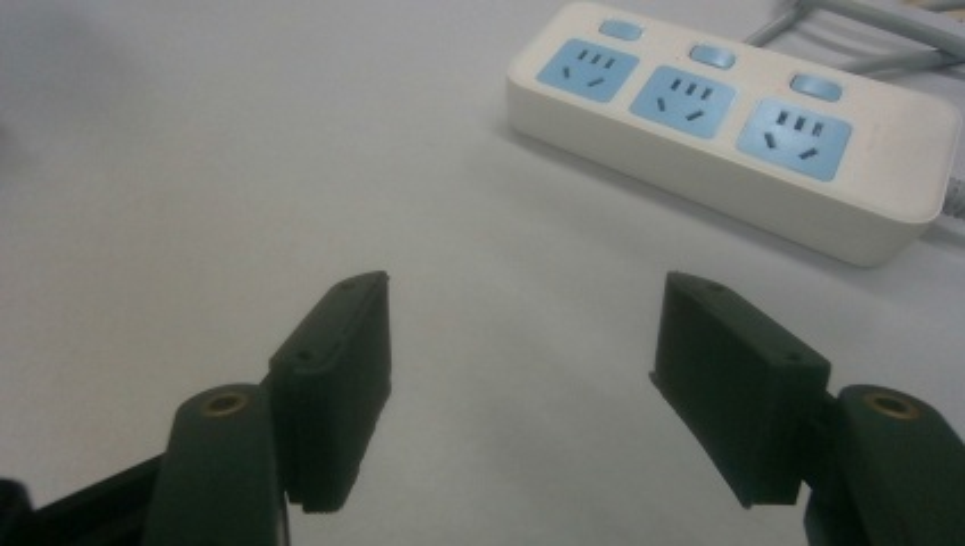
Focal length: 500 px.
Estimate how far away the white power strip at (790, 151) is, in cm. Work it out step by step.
True size ~ 16.1 cm
Edge pixels: (511, 73), (942, 194)
Size in pixels = sqrt((942 - 511)**2 + (194 - 73)**2) = 448 px
Distance from the camera = focal length * true size / size in pixels = 500 * 16.1 / 448 = 18.0 cm
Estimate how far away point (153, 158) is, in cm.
24.0
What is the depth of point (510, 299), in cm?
18.7
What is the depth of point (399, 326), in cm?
18.4
